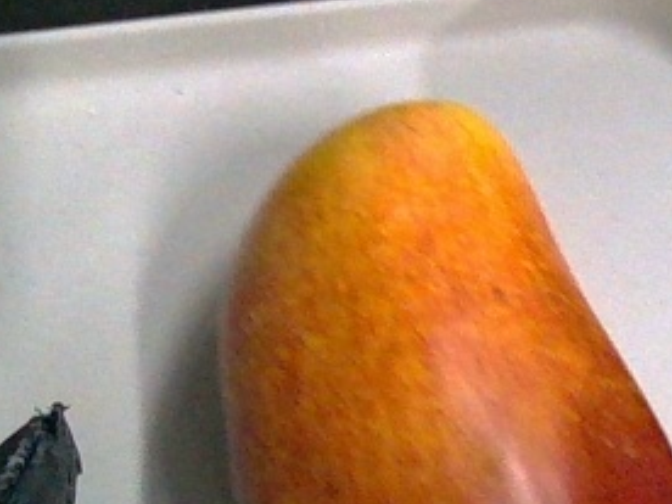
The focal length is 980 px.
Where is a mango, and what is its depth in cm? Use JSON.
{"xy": [466, 463], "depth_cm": 11.5}
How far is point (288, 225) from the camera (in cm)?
13.9
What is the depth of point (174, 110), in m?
0.20
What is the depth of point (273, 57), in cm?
20.7
